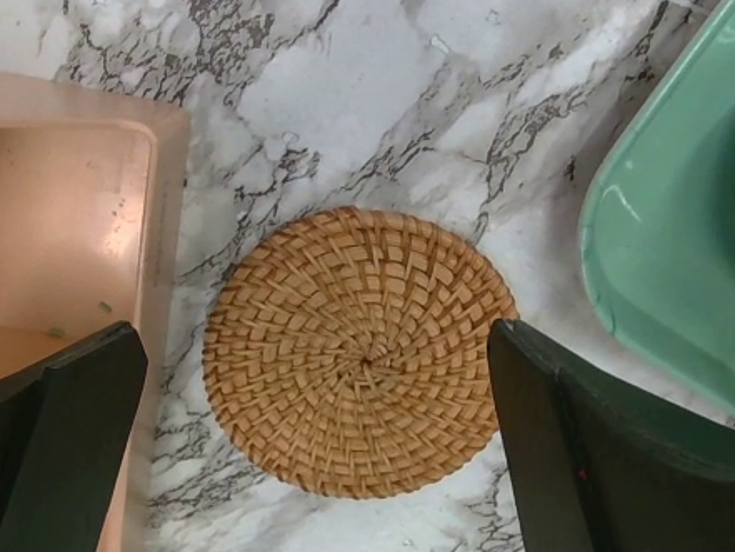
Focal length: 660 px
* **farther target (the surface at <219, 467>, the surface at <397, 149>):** the surface at <219, 467>
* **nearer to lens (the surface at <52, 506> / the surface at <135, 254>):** the surface at <52, 506>
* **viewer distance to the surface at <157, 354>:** 203mm
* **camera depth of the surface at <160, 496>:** 240mm
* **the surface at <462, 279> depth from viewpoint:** 211mm
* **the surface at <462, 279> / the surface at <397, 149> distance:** 46mm
